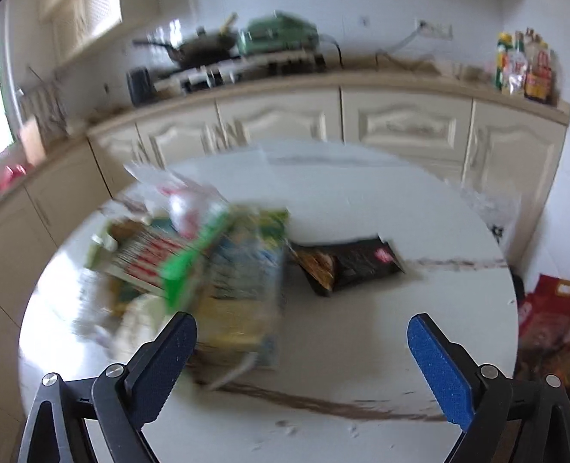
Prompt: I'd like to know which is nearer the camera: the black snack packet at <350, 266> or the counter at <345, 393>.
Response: The nearer one is the counter.

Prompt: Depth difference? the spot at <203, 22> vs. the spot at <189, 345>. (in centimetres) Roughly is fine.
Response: Something like 98 cm.

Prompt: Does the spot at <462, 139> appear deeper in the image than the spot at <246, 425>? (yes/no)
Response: Yes

